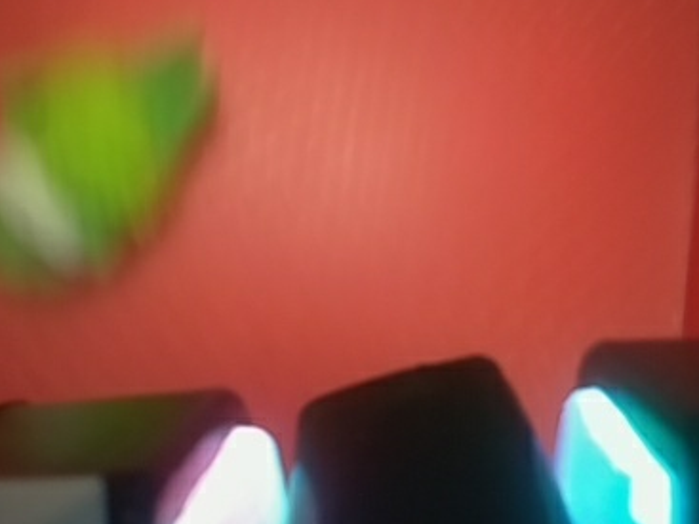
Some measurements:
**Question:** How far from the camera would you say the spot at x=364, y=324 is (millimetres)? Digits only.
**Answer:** 204

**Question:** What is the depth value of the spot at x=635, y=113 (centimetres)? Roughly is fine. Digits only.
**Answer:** 21

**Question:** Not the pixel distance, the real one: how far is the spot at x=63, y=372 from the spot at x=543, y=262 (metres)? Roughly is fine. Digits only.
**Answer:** 0.15

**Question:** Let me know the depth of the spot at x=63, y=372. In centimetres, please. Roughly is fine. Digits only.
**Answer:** 19

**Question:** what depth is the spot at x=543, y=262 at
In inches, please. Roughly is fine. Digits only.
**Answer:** 8

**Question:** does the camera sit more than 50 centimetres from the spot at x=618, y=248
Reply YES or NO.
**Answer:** NO

